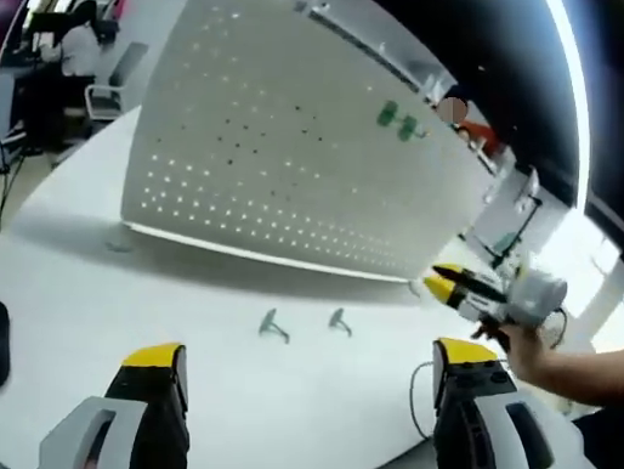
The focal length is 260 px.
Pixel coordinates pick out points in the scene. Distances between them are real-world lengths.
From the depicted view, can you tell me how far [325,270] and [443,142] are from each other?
0.35 meters

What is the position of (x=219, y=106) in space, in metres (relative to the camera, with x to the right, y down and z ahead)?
(-0.114, -0.157, 0.276)

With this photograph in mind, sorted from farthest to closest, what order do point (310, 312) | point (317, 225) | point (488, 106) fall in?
point (488, 106) > point (317, 225) > point (310, 312)

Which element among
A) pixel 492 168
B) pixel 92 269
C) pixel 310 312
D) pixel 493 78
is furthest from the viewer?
pixel 492 168

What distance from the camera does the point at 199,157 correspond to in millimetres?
308

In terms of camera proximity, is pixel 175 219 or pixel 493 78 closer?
pixel 175 219

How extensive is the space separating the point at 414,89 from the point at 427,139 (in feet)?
8.83

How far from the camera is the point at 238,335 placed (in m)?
0.30

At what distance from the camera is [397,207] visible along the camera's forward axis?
48.2 centimetres

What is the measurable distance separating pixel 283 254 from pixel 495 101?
4.04 meters

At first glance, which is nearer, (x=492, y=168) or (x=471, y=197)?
(x=471, y=197)

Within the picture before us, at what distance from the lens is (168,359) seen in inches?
3.33

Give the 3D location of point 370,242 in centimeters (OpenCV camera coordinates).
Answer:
(12.0, 1.7, 51.9)

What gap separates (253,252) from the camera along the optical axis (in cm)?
43.8

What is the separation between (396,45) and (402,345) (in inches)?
129.23

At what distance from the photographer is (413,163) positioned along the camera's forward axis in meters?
0.43

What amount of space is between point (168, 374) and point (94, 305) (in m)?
0.24

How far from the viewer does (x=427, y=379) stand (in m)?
0.39

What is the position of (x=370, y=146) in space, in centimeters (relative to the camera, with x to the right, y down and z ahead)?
(9.2, -13.6, 37.9)

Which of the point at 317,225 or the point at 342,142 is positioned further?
the point at 317,225

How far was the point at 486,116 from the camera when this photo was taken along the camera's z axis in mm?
3162

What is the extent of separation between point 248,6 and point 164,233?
1.148 feet

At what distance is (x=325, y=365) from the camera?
1.080ft
